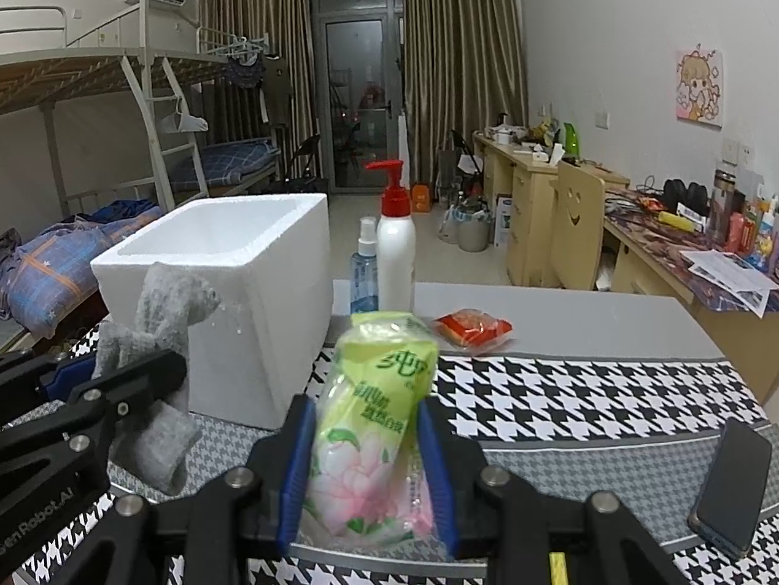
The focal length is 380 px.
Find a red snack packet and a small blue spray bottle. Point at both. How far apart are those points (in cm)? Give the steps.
Red snack packet: at (472, 330), depth ≈ 39.8 cm
Small blue spray bottle: at (365, 271), depth ≈ 42.5 cm
Difference across the image ≈ 13.3 cm
Depth difference = 42.5 - 39.8 = 2.7 cm
Total distance = √(difference across the image² + depth difference²) = √(13.3² + 2.7²) = 13.6 cm
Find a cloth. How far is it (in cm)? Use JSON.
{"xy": [162, 308], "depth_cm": 15.3}
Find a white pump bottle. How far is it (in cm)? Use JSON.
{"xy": [396, 253], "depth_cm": 34.4}
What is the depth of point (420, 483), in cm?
11.2
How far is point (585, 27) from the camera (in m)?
1.567
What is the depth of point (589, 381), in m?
0.342
